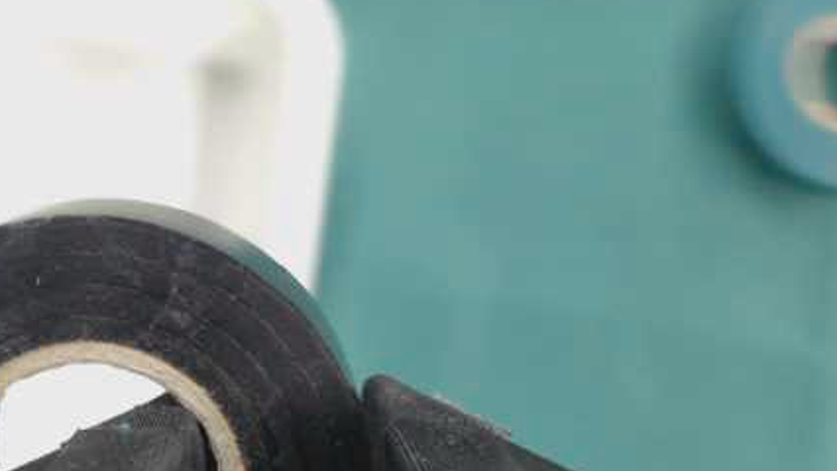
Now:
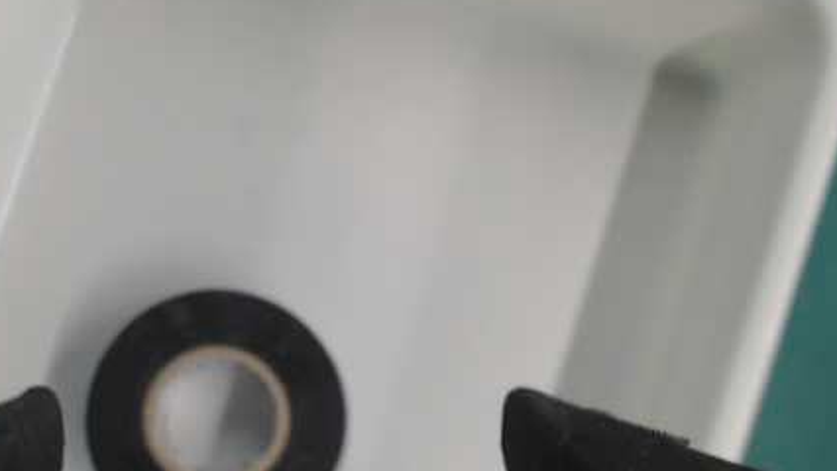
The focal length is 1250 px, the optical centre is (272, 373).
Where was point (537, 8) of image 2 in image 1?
[93, 32]
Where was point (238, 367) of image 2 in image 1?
out of view
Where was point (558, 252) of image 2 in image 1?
hidden
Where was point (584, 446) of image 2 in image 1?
on the gripper
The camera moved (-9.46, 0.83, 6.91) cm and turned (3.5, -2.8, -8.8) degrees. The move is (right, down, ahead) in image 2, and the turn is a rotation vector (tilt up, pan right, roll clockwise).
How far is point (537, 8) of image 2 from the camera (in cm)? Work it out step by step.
In image 1: (93, 32)
Lens distortion: small
With the camera's turn undone = (93, 32) rotated by (-3.5, 2.8, 8.8) degrees = (204, 96)
Parallax in x = 204 − 537 = -333 px
Pixels from centre = 204 − 272 = -68 px
Depth = (focal length × move right − pixels from centre × move ahead) / parallax = (1250 × (-9.46) − (-68) × 6.91) / (-333) = (-11825 − (-469.88)) / (-333) = -11355.12 / (-333) = 34.1 cm
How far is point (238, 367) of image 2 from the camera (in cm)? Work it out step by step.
In image 1: out of view, so can't triangulate
Depth by eye ≈ 32.5 cm
